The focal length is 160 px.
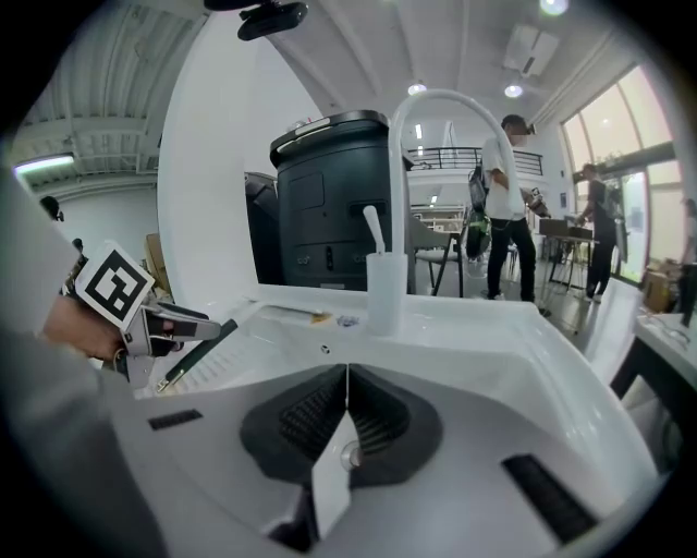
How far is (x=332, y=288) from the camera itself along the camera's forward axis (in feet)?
1.975

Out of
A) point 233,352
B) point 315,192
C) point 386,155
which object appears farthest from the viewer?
point 315,192

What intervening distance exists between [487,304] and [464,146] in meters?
6.560

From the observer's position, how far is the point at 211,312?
34.3 centimetres

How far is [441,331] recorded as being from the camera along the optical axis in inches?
8.19

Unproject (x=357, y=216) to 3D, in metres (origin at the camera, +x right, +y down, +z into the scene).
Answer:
(0.025, -0.209, 0.511)

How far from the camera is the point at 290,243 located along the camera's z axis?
625 mm

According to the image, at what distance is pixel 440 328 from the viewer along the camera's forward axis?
215 mm

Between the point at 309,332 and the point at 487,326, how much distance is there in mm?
276

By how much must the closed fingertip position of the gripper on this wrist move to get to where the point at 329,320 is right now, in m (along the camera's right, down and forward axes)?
(-0.029, 0.017, 0.175)

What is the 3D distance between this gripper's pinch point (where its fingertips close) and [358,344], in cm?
12.9

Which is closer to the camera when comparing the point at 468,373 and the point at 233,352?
the point at 468,373

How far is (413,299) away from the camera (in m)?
0.276

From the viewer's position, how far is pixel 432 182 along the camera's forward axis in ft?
14.747

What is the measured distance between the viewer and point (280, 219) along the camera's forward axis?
2.080ft

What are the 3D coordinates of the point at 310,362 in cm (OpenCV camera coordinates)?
(-7.0, 14.6, 27.3)

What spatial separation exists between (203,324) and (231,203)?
1.320 ft

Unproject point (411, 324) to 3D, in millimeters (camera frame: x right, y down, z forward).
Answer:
(93, 66, 237)

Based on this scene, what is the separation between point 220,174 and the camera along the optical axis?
1.155 feet

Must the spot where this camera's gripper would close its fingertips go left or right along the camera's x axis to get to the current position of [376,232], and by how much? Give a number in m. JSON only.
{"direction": "right", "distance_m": 0.036}

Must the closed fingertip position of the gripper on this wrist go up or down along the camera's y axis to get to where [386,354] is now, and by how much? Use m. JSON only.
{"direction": "down", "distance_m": 0.048}

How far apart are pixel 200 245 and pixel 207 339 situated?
30.4 cm

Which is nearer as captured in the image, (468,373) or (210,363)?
(468,373)

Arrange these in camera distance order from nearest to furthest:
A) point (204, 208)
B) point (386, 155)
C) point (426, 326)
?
point (426, 326) < point (204, 208) < point (386, 155)

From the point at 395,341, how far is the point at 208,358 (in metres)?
0.340

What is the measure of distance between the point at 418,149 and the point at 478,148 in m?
1.942
